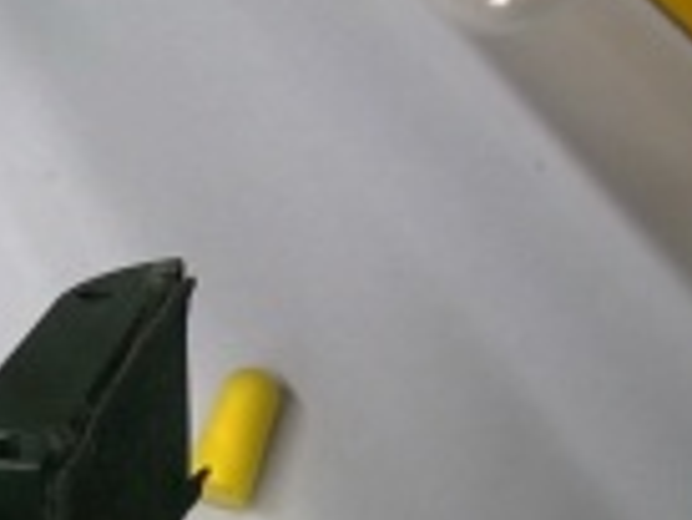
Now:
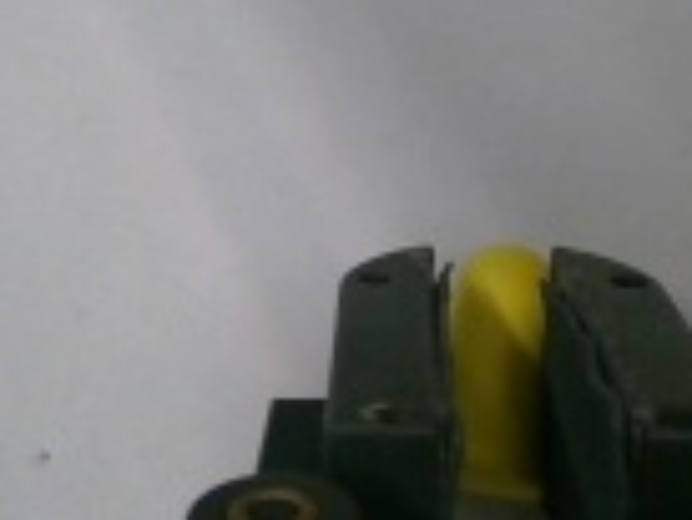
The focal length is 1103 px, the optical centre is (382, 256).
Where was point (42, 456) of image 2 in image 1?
out of view
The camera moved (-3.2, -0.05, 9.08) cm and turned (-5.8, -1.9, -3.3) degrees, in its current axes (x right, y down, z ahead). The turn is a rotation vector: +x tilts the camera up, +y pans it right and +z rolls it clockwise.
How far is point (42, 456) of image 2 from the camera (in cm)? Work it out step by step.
Match in image 1: out of view, so can't triangulate
Depth ≈ 12.0 cm
